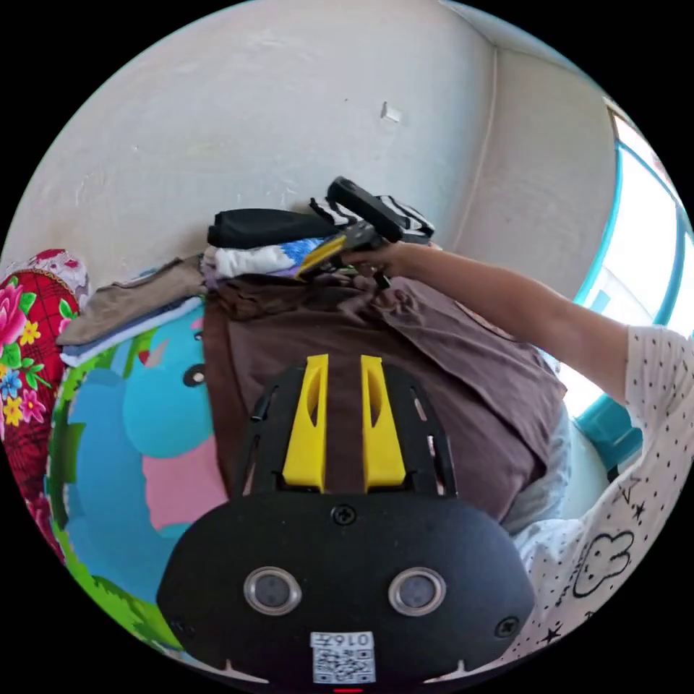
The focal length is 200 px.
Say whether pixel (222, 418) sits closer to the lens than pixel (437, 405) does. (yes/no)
yes
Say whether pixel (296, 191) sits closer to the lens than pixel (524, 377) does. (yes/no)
no
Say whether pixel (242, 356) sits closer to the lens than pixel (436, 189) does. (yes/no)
yes
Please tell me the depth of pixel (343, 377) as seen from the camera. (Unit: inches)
12.8 inches.
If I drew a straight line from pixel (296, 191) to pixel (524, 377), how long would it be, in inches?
Estimated: 40.8 inches.
